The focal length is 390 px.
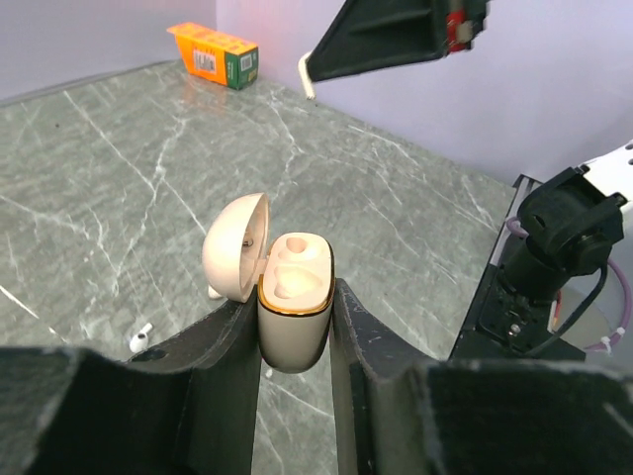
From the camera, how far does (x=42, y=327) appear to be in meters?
0.339

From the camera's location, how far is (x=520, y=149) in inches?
25.97

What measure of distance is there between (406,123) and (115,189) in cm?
52.4

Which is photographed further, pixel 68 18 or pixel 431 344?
pixel 68 18

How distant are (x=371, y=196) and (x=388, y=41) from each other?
34.8cm

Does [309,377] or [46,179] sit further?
[46,179]

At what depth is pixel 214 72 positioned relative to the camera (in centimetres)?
73.2

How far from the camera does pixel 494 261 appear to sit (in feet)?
1.637

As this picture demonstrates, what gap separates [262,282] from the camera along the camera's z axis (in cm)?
11.6

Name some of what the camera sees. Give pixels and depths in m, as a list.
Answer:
- open charging case [294,332]: 0.107 m

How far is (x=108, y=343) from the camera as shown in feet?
1.108

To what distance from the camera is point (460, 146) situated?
0.712 metres

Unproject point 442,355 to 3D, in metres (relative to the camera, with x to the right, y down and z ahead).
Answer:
(0.128, 0.116, 0.387)

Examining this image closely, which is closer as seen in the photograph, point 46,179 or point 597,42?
point 46,179

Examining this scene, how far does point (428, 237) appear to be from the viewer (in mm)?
517

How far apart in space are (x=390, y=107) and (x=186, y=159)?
405 millimetres

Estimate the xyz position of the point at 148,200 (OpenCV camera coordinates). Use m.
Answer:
(-0.206, -0.049, 0.479)

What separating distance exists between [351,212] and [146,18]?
565 millimetres
